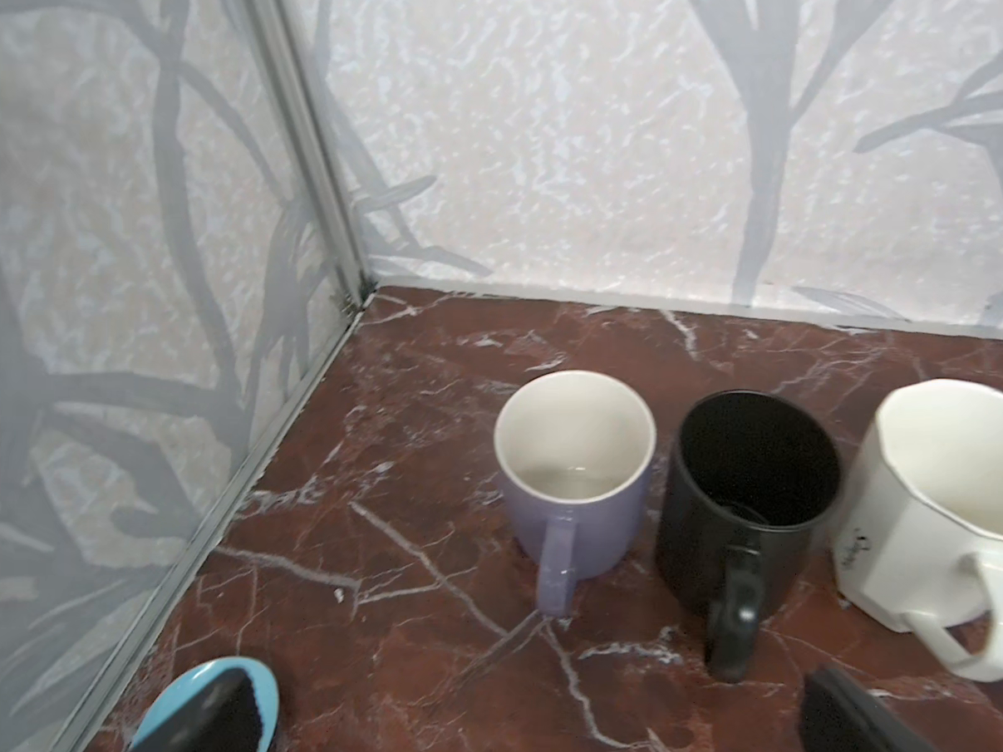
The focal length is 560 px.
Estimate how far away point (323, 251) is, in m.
0.553
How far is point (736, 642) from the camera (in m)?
0.242
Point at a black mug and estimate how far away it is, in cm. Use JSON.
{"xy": [739, 542], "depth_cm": 25.5}
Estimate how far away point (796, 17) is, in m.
0.382
